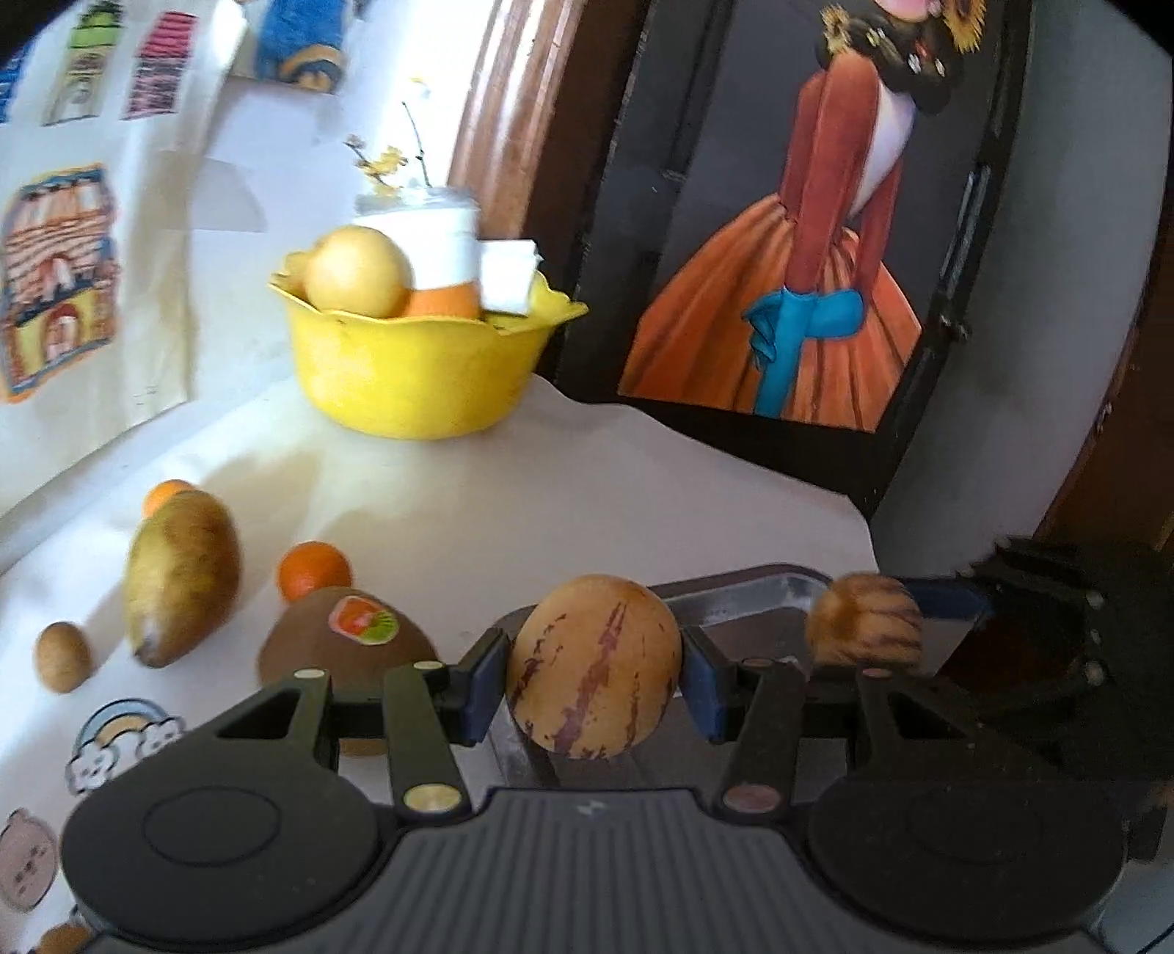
From where the picture was taken, the pale striped melon at (594, 661) is about 4.9 in away.
Side to side, the width of the pale striped melon at (594, 661) is about 1.7 in.
Between the yellow bowl at (417, 368) and the sticker at (366, 620), the one more in the foreground is the sticker.
Measured from the camera, the closer of the brown pear at (179, 577) and the framed painting at (807, 221) is the brown pear.
